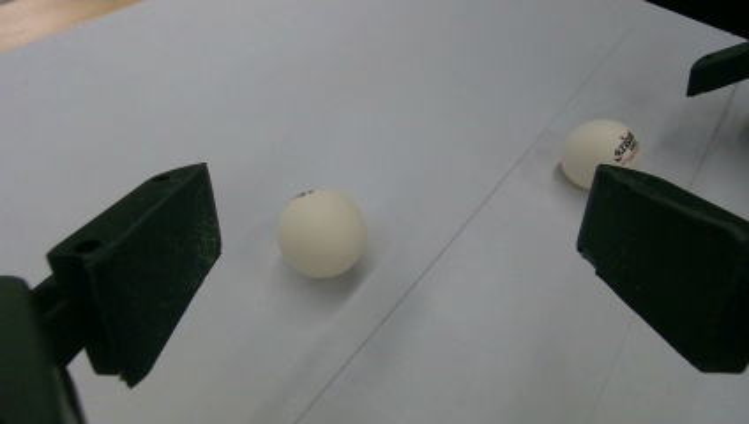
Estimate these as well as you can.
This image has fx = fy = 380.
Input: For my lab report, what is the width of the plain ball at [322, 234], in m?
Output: 0.038
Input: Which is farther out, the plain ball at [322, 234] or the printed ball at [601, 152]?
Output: printed ball
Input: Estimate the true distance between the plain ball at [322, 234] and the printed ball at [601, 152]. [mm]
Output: 155
